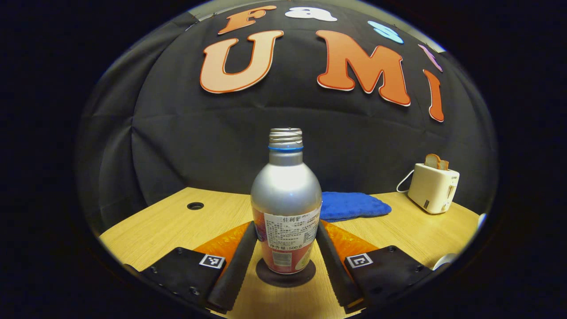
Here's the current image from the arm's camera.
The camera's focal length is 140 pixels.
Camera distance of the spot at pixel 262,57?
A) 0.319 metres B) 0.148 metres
A
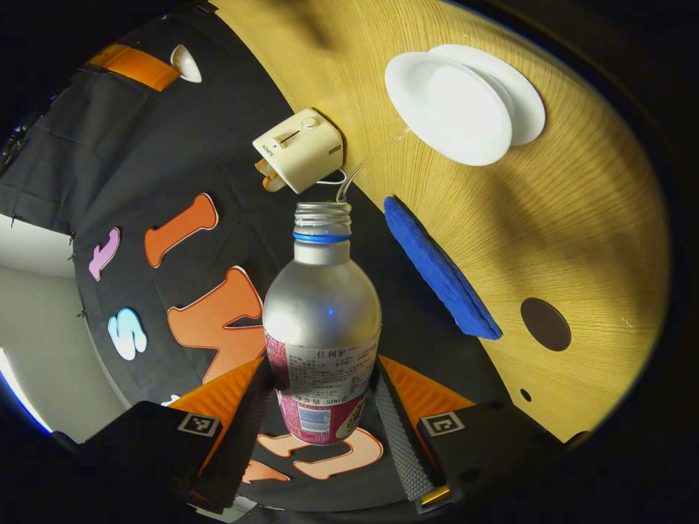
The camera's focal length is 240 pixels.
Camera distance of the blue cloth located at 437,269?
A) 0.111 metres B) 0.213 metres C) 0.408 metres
C
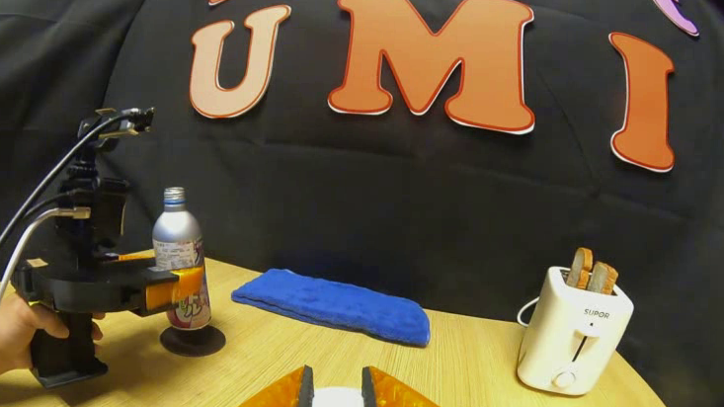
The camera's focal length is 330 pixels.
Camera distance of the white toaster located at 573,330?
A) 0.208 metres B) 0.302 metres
B
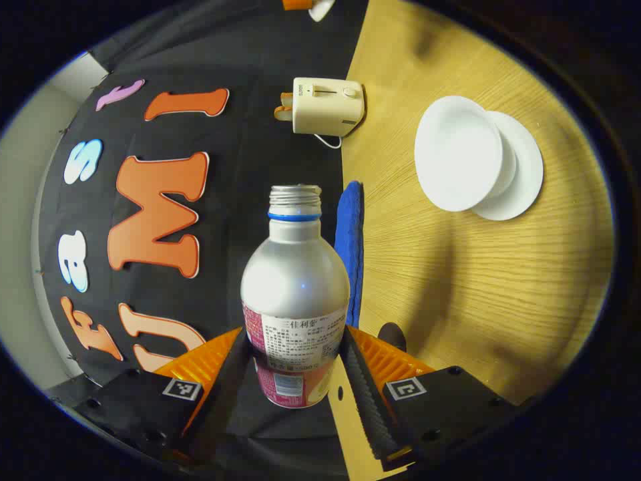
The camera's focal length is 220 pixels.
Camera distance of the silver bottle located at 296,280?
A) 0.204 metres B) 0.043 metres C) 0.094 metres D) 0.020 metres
C
